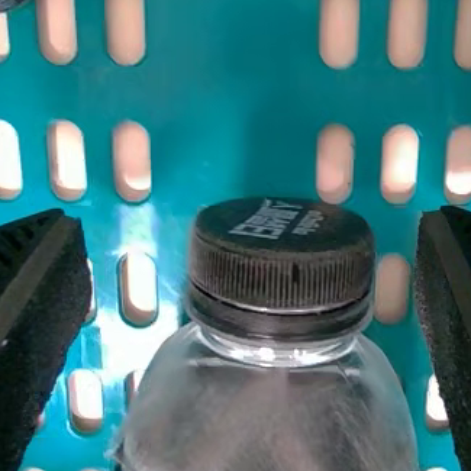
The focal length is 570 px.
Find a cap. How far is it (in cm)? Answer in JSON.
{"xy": [281, 268], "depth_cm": 10.5}
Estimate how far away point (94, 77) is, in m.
0.150
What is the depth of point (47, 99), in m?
0.151
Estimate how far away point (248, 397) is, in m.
0.109
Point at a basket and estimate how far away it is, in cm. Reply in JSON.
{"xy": [221, 113], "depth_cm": 15.3}
